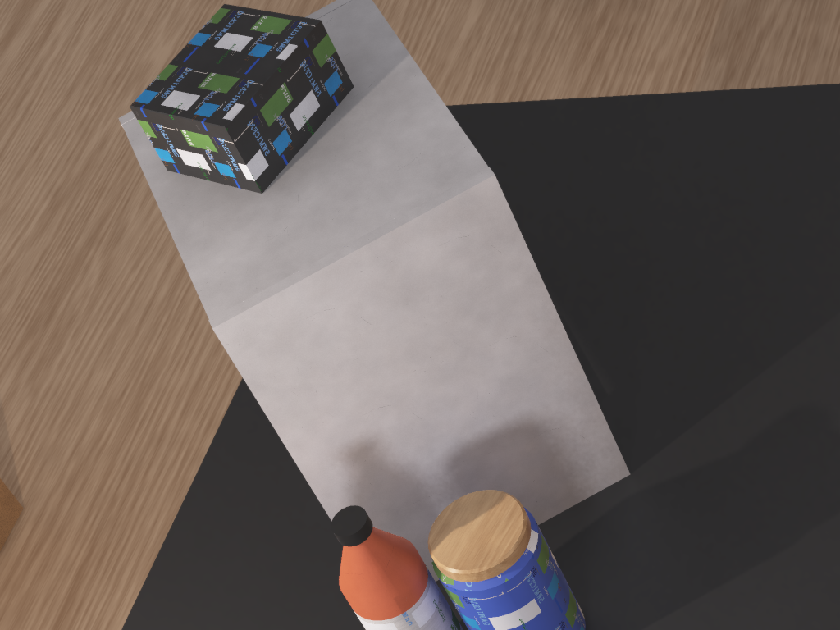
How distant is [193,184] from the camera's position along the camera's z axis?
66.95 inches

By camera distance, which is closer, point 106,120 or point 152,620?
point 152,620

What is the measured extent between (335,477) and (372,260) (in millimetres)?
212

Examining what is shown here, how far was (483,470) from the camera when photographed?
68.73 inches

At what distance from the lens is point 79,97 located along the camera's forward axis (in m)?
3.735

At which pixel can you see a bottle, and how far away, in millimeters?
(387,578), 1607 millimeters

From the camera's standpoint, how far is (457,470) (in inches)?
68.32

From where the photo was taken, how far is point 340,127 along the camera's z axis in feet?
5.521

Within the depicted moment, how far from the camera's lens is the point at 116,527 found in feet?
9.579

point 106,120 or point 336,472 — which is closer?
point 336,472

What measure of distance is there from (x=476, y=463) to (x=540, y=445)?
0.191ft

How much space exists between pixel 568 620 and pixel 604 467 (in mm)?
172

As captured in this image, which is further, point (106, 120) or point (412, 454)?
point (106, 120)

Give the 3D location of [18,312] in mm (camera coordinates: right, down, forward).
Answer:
(-653, -5, 3353)

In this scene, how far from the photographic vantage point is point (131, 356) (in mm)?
3171

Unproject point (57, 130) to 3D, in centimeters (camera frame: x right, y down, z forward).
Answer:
(-64.9, -33.1, 368.7)

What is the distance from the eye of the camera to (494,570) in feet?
5.231

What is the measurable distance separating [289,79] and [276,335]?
0.703ft
